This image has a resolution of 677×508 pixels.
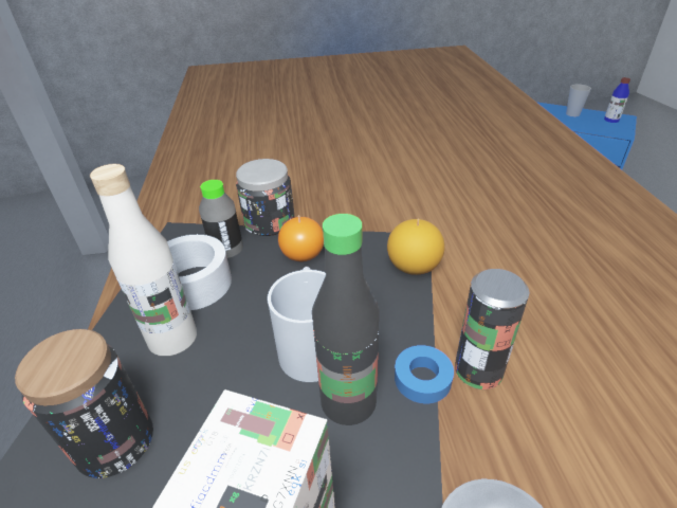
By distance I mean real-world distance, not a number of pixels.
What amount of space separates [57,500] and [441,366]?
39.3 centimetres

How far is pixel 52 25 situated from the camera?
7.088 ft

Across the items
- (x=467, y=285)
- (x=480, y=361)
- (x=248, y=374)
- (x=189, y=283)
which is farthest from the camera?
(x=467, y=285)

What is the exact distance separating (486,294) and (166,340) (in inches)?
14.12

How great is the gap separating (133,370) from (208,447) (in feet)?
1.115

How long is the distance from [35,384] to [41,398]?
0.014m

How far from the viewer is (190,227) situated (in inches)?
29.84

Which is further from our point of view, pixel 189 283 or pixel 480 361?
pixel 189 283

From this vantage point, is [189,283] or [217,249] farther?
[217,249]

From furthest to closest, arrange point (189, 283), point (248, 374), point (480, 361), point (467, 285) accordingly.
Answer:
point (467, 285) → point (189, 283) → point (248, 374) → point (480, 361)

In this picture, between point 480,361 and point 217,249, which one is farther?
point 217,249

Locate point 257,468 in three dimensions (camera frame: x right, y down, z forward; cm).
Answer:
(-4.1, 10.9, 23.4)

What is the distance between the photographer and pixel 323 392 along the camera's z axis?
0.459m

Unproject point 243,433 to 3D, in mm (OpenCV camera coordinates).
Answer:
(-51, 97, 249)

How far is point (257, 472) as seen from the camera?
9.16 inches

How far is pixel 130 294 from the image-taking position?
49.1 cm

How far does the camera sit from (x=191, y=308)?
60.8 centimetres

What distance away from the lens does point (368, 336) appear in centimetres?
39.8

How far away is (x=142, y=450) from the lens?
44.8cm

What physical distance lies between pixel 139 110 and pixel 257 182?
2168 millimetres

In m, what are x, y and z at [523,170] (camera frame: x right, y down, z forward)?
(0.345, -0.155, 0.863)

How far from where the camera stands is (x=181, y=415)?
1.606 ft

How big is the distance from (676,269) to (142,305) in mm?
695
